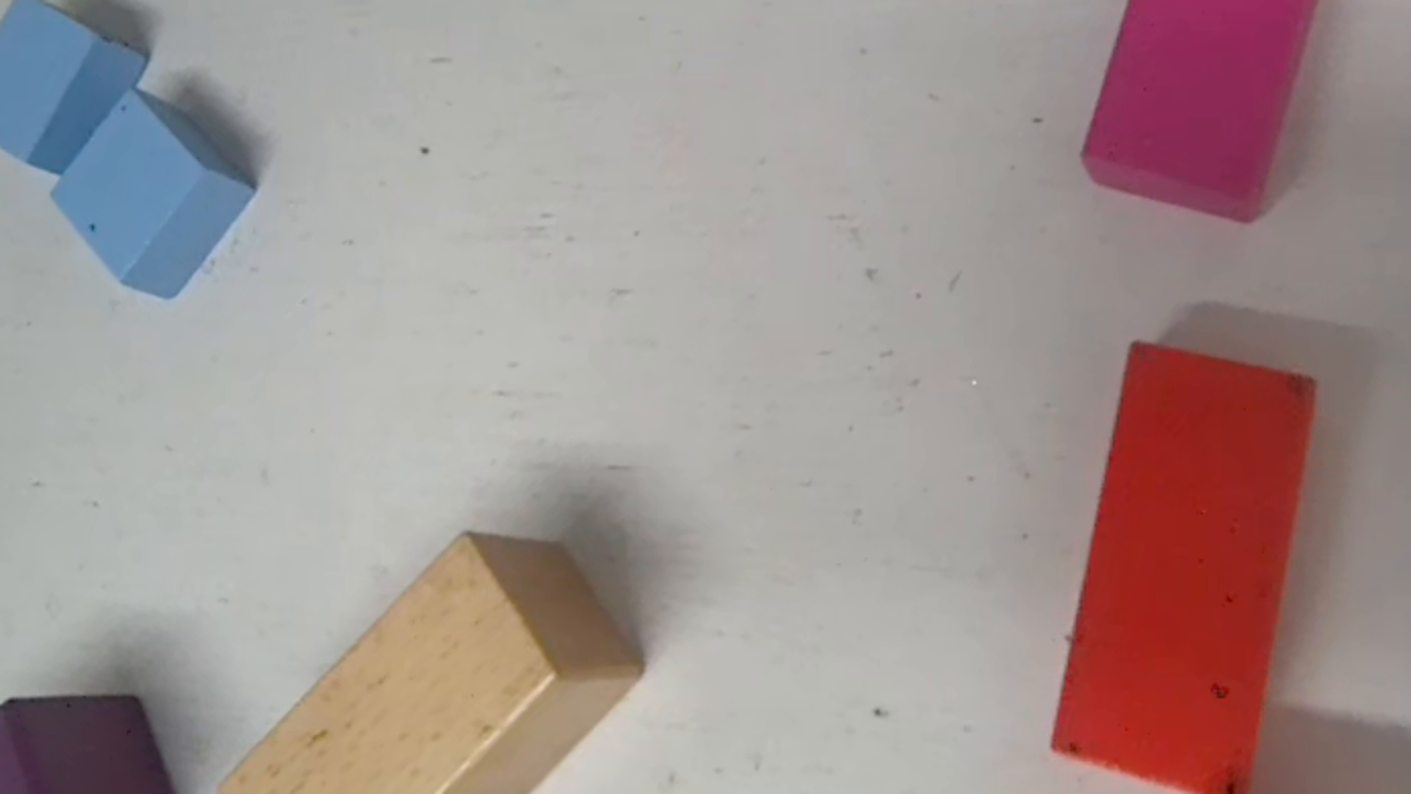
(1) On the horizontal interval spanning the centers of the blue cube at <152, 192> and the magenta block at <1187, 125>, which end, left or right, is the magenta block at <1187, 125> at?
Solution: right
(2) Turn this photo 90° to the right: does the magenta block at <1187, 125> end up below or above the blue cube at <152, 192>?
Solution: below
